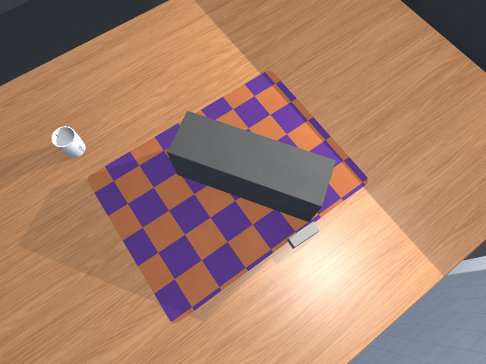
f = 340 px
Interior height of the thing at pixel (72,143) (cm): 4.7 cm
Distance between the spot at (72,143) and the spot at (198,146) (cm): 23.9 cm
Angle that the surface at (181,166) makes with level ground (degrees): 90 degrees
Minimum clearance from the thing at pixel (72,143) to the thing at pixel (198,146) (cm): 18.3 cm
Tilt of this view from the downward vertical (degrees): 20 degrees
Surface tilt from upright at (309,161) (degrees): 90 degrees
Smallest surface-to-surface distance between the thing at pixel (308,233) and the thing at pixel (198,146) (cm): 0.4 cm
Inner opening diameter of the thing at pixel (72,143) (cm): 3.8 cm
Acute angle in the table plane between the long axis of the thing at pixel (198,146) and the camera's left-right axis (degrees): 20 degrees
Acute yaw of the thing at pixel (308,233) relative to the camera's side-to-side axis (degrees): 33 degrees
